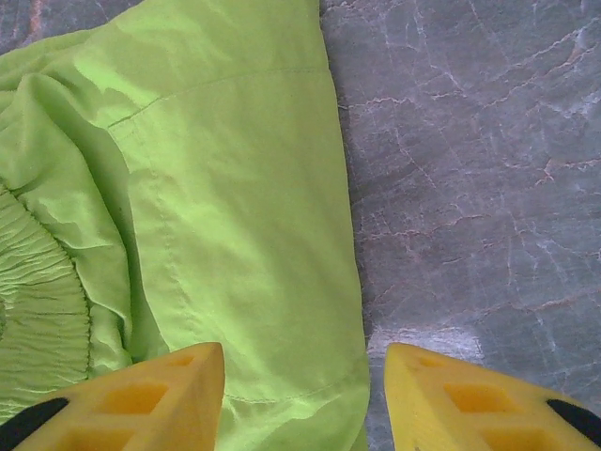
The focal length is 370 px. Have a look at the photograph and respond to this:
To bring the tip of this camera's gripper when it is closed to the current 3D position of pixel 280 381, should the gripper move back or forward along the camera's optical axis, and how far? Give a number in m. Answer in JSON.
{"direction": "forward", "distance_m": 0.065}

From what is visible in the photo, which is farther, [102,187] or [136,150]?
[102,187]

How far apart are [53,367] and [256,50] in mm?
189

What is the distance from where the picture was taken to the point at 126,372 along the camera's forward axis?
0.07m

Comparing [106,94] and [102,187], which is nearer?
[106,94]

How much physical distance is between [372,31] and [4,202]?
0.633ft

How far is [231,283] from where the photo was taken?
155 millimetres

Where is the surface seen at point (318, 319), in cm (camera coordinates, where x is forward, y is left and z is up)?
(16.1, -0.6, -4.3)

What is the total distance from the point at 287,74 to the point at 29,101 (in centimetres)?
11.7

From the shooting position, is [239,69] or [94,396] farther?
[239,69]

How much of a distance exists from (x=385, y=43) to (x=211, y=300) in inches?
5.82

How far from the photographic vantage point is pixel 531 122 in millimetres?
173

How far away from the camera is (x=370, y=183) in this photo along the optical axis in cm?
19.6

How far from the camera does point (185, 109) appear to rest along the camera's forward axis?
0.479ft

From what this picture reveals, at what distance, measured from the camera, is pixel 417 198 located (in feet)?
0.63

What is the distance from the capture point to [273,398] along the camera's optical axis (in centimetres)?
16.3

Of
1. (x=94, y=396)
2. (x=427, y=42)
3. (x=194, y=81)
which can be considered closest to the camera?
(x=94, y=396)

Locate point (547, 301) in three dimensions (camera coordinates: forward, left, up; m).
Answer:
(0.187, -0.125, -0.040)

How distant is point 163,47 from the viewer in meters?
0.15

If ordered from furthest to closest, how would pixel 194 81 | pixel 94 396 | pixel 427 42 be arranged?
pixel 427 42
pixel 194 81
pixel 94 396

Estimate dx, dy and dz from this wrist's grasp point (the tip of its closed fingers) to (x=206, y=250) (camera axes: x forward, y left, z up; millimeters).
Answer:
(65, 43, 23)

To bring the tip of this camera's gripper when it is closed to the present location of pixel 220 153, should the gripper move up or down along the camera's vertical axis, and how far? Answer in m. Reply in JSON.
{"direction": "up", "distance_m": 0.063}

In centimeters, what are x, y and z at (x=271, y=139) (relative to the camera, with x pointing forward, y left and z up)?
(15.1, 1.3, 3.4)

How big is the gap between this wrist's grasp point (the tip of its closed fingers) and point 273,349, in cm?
6.7

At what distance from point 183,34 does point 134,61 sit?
24 mm

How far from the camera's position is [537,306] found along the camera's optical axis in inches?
7.43

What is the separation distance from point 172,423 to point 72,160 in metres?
0.16
